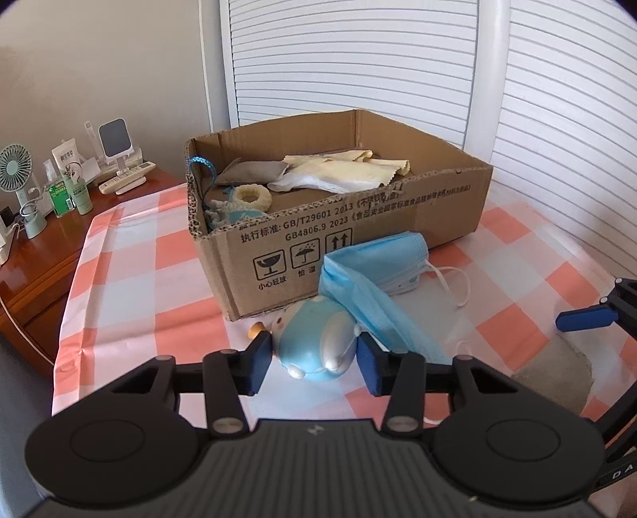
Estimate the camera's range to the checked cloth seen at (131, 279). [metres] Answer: Around 0.241 m
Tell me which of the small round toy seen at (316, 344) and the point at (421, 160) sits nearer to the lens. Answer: The small round toy seen at (316, 344)
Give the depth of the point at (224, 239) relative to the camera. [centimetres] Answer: Around 15.8 cm
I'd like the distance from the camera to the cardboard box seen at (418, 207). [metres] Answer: Around 0.210 m
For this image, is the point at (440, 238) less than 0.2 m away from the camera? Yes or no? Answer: No
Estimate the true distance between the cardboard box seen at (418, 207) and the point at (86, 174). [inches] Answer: Around 28.7 in
